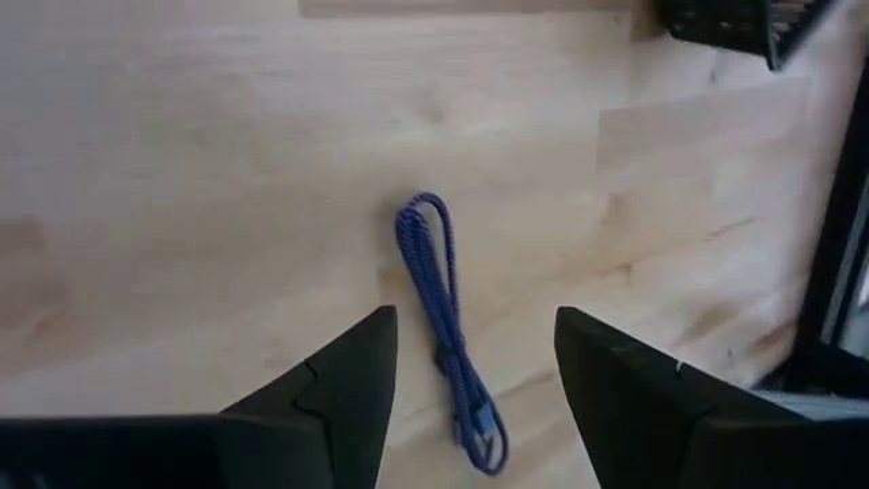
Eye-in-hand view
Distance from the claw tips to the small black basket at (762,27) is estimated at 175 millimeters.
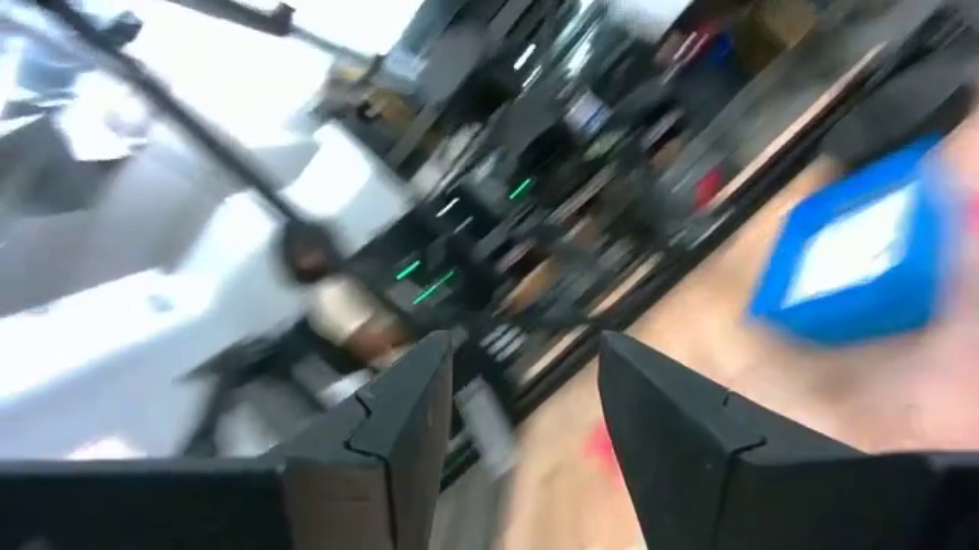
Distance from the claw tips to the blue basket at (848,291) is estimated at 327 millimeters.
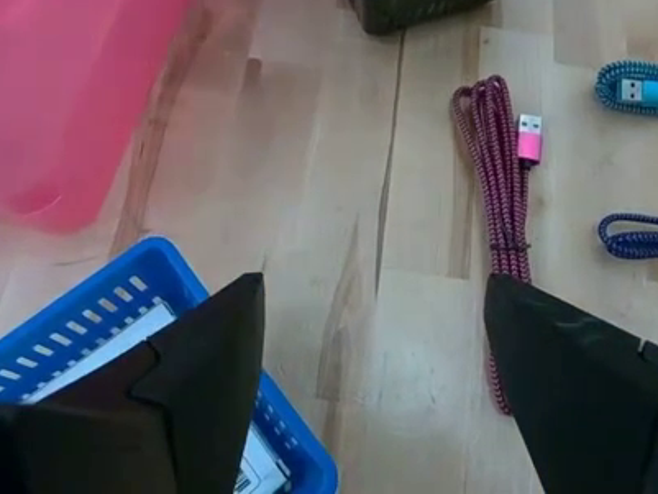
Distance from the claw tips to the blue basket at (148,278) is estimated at 130 millimeters.
